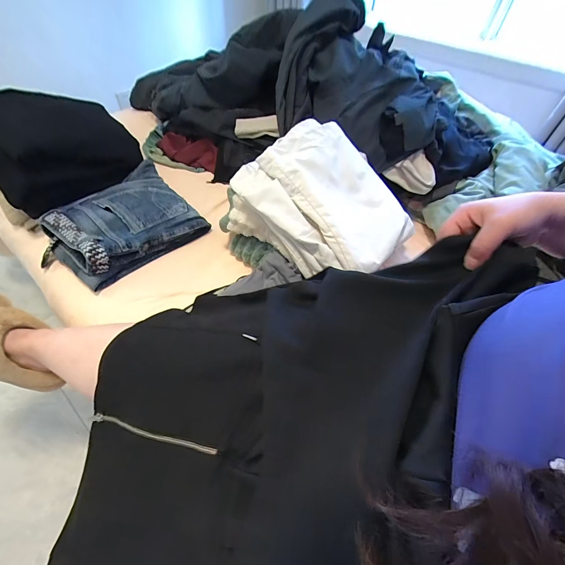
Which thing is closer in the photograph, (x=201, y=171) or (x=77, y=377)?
(x=77, y=377)

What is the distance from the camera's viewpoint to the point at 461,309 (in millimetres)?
275

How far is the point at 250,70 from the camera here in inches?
34.34

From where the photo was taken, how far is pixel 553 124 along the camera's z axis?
131.7 centimetres

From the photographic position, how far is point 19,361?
0.575 m

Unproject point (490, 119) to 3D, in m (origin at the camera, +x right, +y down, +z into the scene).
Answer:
(0.706, -0.555, 0.989)

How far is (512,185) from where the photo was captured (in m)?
0.689

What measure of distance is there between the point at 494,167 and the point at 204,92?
897mm

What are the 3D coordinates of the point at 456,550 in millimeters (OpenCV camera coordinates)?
(102, 157, 170)

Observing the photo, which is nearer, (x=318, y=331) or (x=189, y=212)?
(x=318, y=331)

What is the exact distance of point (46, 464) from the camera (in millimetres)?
819

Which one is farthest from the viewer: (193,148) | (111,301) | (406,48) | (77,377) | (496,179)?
(406,48)

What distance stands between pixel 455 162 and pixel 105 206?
91.3cm

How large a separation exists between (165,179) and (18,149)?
1.112 feet

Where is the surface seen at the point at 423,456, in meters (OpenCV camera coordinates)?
(0.106, 0.131, 0.219)

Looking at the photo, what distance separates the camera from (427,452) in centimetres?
21.9

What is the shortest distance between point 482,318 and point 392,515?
18.0 cm

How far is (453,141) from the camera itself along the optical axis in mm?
803

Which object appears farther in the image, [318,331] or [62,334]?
[62,334]

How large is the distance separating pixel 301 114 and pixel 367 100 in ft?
0.622

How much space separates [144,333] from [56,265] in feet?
1.441

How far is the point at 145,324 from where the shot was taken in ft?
1.519

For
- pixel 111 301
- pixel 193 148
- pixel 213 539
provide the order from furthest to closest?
pixel 193 148 → pixel 111 301 → pixel 213 539
